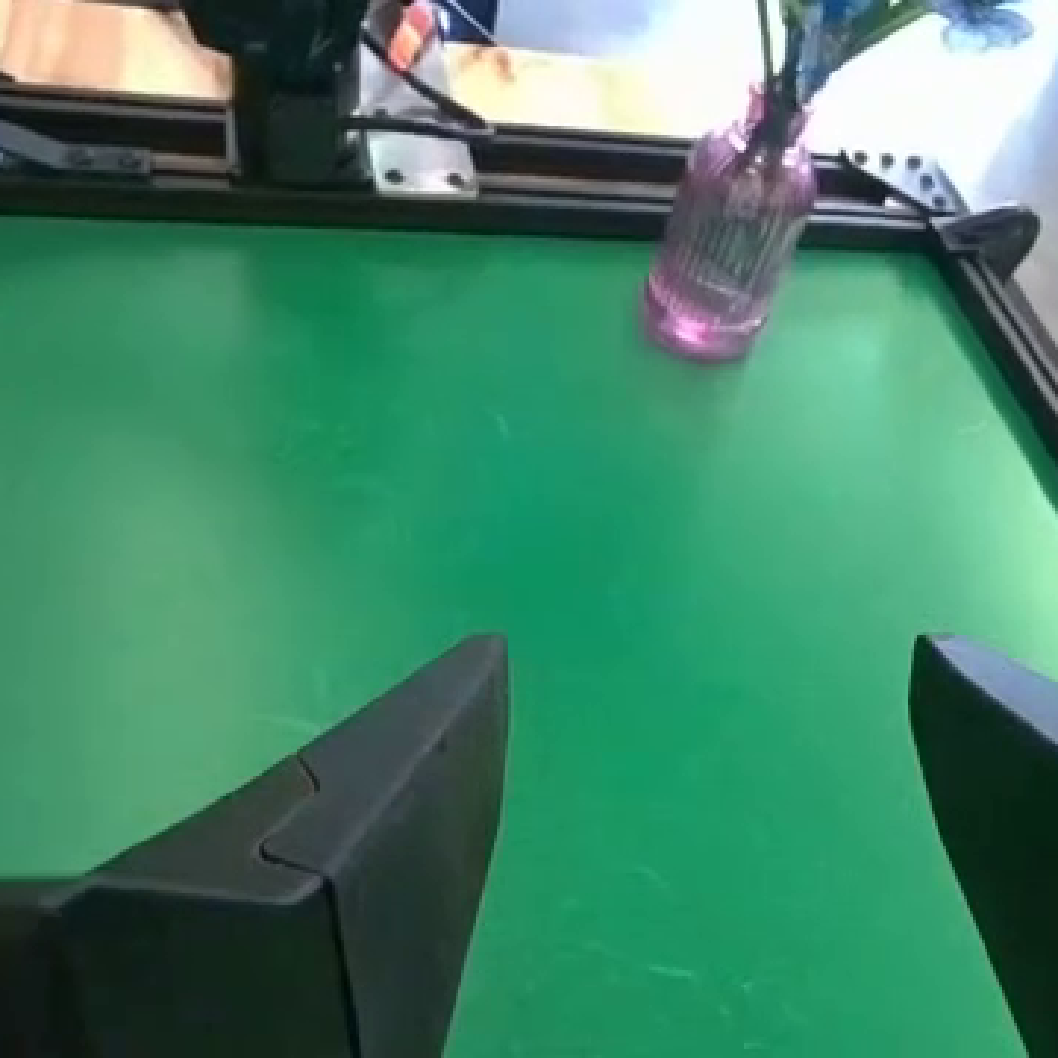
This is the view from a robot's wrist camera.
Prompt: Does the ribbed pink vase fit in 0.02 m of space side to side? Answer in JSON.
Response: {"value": false}

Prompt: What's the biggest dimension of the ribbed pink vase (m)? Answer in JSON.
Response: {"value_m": 0.116}

